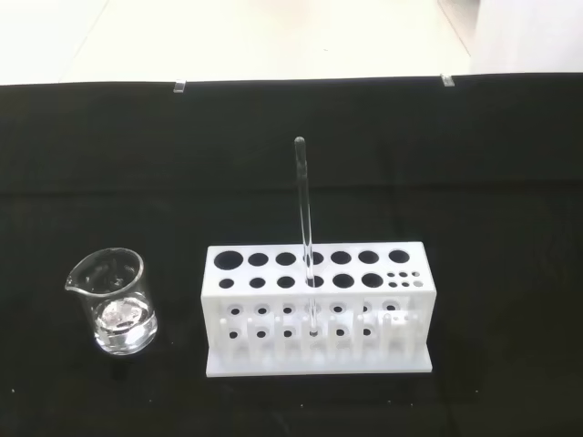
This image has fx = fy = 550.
Q: Distance of the rod at (306, 233) from the lens? Round it.
A: 0.51 meters
Q: Is point (240, 229) set back farther from the camera than point (227, 418)?
A: yes
Q: For point (103, 36) and point (545, 270), whose distance to the camera is larger?
A: point (103, 36)
Q: Does point (210, 45) fall at a range of less than 7 meters from the camera?
A: yes
Q: Give me the direct distance from the rod at (306, 233) to point (342, 408). Round it.
A: 0.18 meters
Q: Hey, which is nearer the camera, point (342, 408) or point (110, 15)?
A: point (342, 408)
